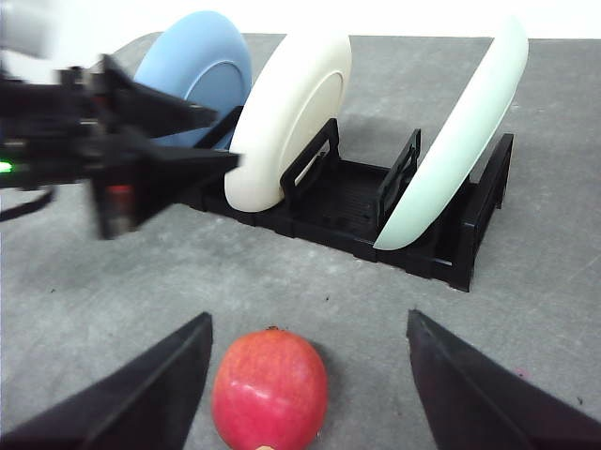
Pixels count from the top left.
How much farther into the scene does the surface at <398, 244> lie than the pomegranate @ <269, 388> in cm?
5.8
Looking at this photo, what's the depth of the surface at <266, 352> in cm?
27.0
What depth would a depth sensor at the camera report for the surface at <47, 113> in cm?
27.0
Length of the straight line joining the pomegranate @ <269, 388> and the surface at <249, 71> in cm?
35.5
Find the depth of the surface at <249, 71>. I need it in cm.
48.0
Who is nearer to the camera, the surface at <91, 365> or the surface at <522, 428>?
surface at <522, 428>
Measure how far the surface at <522, 428> and the surface at <35, 283> are from each other. I need it in cm.
52.0
